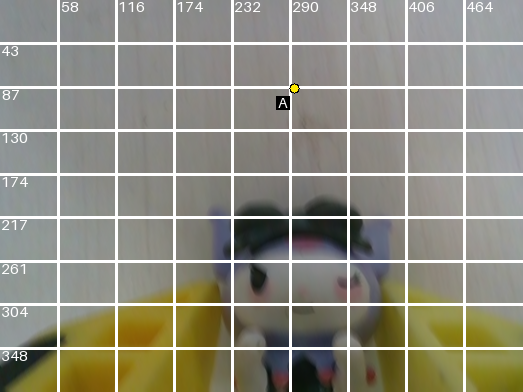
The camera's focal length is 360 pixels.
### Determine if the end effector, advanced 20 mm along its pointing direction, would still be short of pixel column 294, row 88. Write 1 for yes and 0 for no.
1

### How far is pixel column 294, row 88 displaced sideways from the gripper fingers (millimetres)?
left: 1 mm

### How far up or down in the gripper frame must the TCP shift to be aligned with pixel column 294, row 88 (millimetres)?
up: 45 mm

